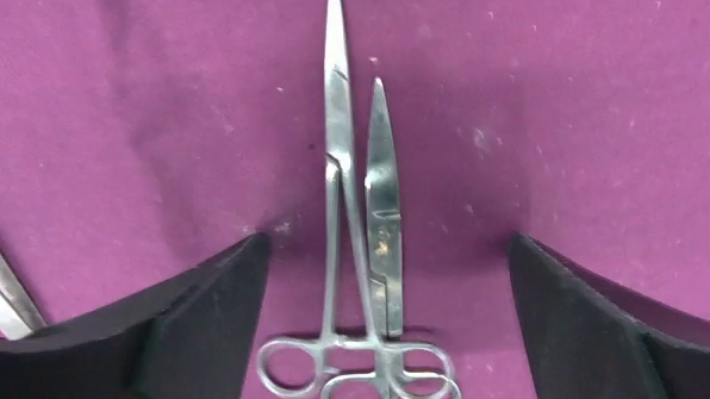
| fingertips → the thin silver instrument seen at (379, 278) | 0.5 in |
